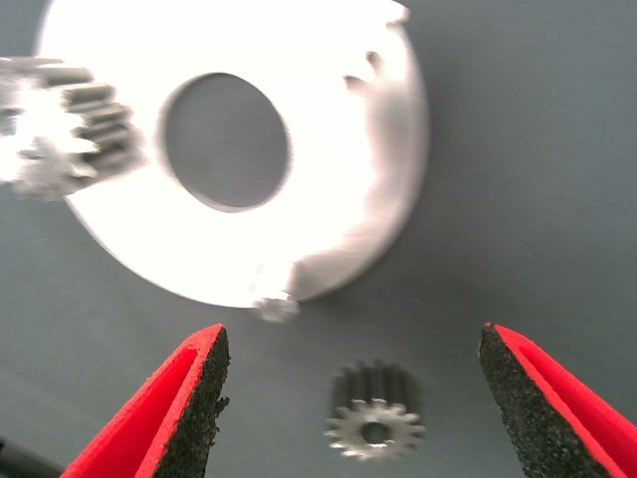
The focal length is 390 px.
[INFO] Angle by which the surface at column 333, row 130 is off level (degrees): 3
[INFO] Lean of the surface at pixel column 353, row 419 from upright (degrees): 86
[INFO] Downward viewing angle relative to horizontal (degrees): 66
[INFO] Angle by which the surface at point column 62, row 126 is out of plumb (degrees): 88
